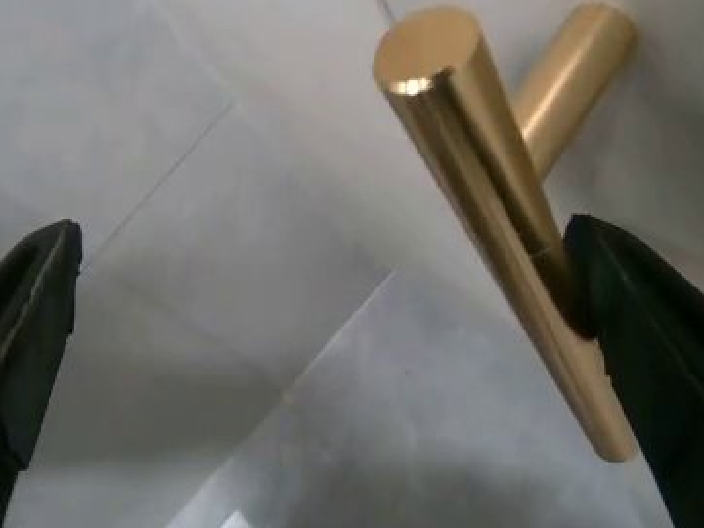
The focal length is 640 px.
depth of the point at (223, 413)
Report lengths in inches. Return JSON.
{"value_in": 40.5}
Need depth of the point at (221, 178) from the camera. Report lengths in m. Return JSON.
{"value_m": 0.816}
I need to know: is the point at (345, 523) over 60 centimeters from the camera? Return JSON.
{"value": true}
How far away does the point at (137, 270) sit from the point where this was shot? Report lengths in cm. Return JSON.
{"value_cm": 80.4}
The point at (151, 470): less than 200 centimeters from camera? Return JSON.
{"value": true}
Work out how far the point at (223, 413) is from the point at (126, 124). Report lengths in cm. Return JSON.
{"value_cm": 52.4}
